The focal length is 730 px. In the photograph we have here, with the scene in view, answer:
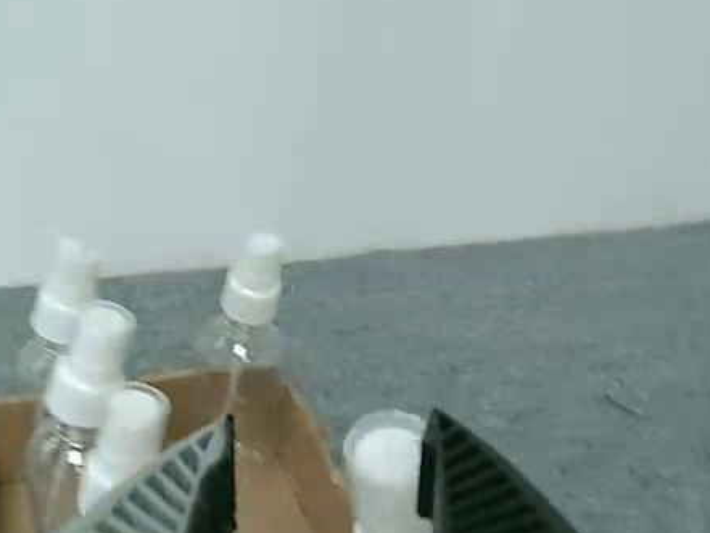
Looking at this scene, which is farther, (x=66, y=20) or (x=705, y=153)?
(x=705, y=153)

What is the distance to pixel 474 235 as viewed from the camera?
704mm

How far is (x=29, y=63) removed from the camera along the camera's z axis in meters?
0.49

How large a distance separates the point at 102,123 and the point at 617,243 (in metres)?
0.48

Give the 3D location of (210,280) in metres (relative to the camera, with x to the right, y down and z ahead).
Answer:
(-0.121, 0.012, 0.601)

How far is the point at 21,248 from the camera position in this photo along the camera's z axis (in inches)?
21.65

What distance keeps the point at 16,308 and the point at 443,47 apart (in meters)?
0.38

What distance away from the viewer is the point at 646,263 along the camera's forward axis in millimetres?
706

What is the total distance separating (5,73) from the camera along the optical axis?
48.4 cm

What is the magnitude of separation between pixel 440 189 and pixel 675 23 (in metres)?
0.24

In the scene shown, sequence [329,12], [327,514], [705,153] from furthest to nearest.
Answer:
1. [705,153]
2. [329,12]
3. [327,514]

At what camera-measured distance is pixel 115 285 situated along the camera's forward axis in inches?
22.69

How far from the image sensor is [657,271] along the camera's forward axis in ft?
2.29

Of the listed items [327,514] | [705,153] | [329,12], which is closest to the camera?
[327,514]

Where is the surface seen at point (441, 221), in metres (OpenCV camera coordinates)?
(0.080, -0.041, 0.679)

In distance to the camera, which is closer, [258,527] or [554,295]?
[258,527]

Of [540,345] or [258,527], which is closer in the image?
[258,527]

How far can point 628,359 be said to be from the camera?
584 mm

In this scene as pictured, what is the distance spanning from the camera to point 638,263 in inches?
27.71

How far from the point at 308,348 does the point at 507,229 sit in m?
0.27

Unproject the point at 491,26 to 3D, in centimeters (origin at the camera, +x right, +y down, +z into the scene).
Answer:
(10.6, -18.7, 59.1)

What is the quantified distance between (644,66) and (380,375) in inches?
14.92

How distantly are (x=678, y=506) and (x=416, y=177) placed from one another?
0.33m
